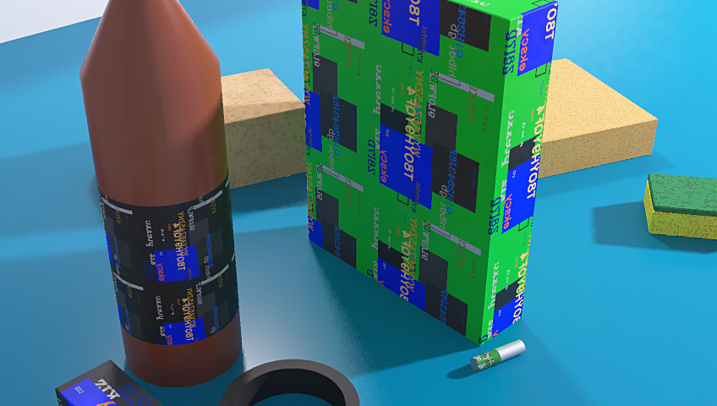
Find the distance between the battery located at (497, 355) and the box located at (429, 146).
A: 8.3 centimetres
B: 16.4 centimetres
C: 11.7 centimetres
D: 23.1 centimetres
B: 16.4 centimetres
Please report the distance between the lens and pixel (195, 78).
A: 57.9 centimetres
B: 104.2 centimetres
A: 57.9 centimetres
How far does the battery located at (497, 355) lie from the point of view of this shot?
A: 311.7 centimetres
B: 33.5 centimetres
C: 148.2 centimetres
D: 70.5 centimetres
D: 70.5 centimetres
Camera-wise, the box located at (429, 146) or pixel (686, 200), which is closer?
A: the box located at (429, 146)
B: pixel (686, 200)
A: the box located at (429, 146)
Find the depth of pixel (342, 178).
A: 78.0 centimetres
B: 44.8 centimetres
A: 78.0 centimetres
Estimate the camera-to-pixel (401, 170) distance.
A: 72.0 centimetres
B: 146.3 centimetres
A: 72.0 centimetres
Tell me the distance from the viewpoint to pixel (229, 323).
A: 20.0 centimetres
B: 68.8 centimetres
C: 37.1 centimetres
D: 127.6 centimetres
B: 68.8 centimetres
